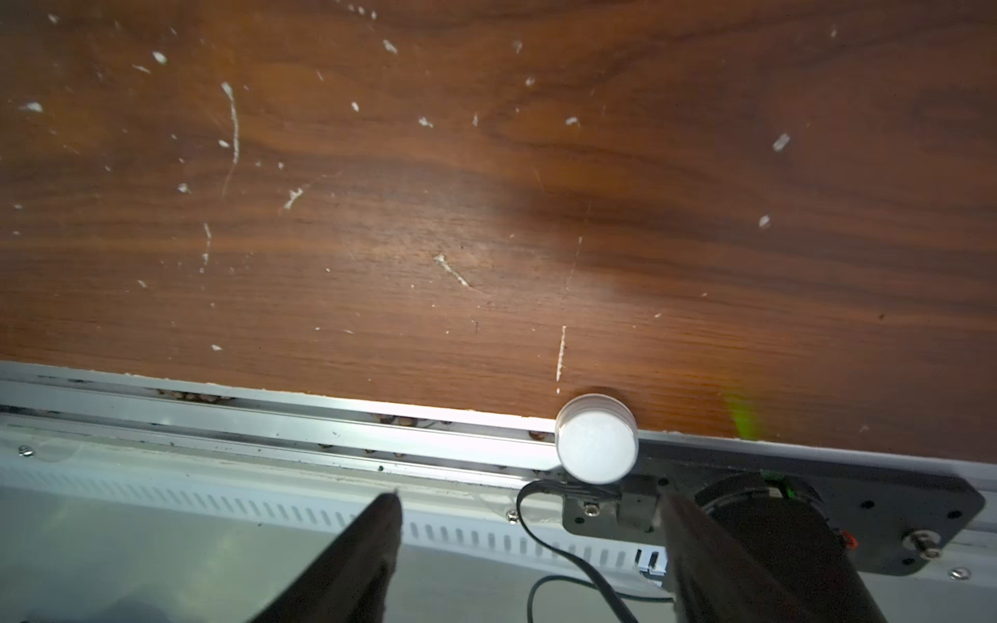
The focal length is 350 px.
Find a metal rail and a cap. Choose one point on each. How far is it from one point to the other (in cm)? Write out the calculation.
Metal rail: at (269, 426), depth ≈ 21.0 cm
Cap: at (597, 445), depth ≈ 17.0 cm
Offset across the image ≈ 18.9 cm
Depth offset = 21.0 - 17.0 = 4.0 cm
Straight-line distance = √(offset across the image² + depth offset²) = √(18.9² + 4.0²) = 19.3 cm
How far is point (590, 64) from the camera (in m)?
0.114
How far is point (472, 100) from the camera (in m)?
0.121
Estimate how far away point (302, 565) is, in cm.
6.5
